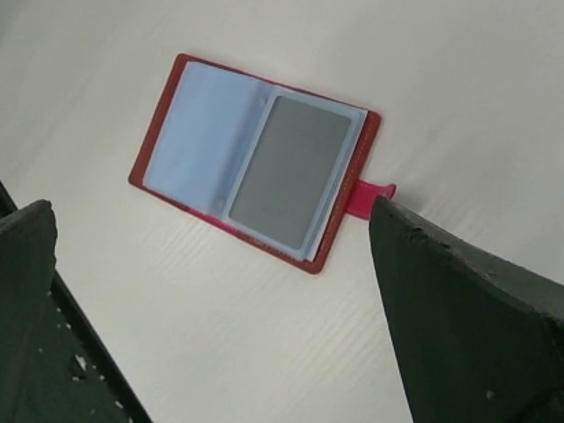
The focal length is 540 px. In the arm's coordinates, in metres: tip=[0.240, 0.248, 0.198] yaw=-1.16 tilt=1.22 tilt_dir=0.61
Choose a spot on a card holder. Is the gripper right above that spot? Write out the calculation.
Card holder: at (260, 155)
Where the gripper would land: (372, 260)
Gap right in the image ≈ -0.064 m
Gap up in the image ≈ 0.067 m
Image right, in the arm's axes = (cos(yaw), sin(yaw)) = (cos(-1.16), sin(-1.16)) = (0.399, -0.917)
Image up, in the arm's axes = (-sin(yaw), cos(yaw)) = (0.917, 0.399)
Move = gap right × image right + gap up × image up = -0.064 × (0.399, -0.917) + 0.067 × (0.917, 0.399) = (0.036, 0.085) m
Target = tip + move = (0.240, 0.248) + (0.036, 0.085) = (0.276, 0.333) m
Length of the move = √(0.036² + 0.085²) = 0.092 m
Lined up (within 0.02 m)? 0.092 ≥ 0.02, so no
